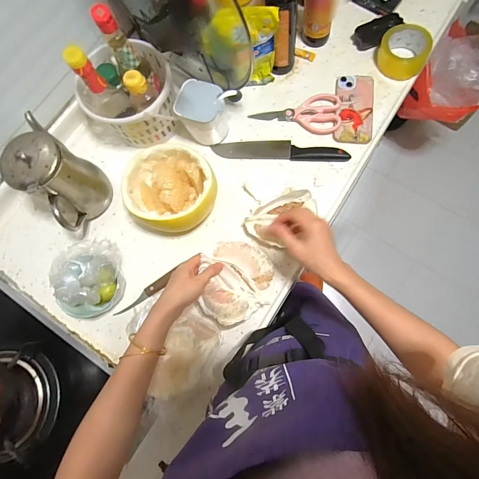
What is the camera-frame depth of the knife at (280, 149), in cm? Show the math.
Edges: (211, 148), (348, 153)
Physical span across the view ≈ 28.6 cm
Apparent span = sqrt((348 - 211)^2 + (153 - 148)^2) = 137 px
Focal length ≈ 300 px
Depth = focal length * physical span / apparent span = 300 * 28.6 / 137 = 62.6 cm
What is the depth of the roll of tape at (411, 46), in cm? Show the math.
Edges: (375, 52), (431, 52)
Physical span across the view ≈ 11.7 cm
Apparent span = 431 - 375 = 56 px
Depth = focal length * physical span / apparent span = 300 * 11.7 / 56 = 62.7 cm
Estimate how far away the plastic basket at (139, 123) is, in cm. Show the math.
Edges: (132, 39), (133, 147)
Physical span across the view ≈ 21.3 cm
Apparent span = sqrt((133 - 132)^2 + (147 - 39)^2) = 108 px
Depth = focal length * physical span / apparent span = 300 * 21.3 / 108 = 59.2 cm
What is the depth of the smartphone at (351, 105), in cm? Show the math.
Edges: (355, 75), (352, 143)
Physical span across the view ≈ 14.5 cm
Apparent span = sqrt((355 - 352)^2 + (143 - 75)^2) = 68 px
Depth = focal length * physical span / apparent span = 300 * 14.5 / 68 = 64.0 cm
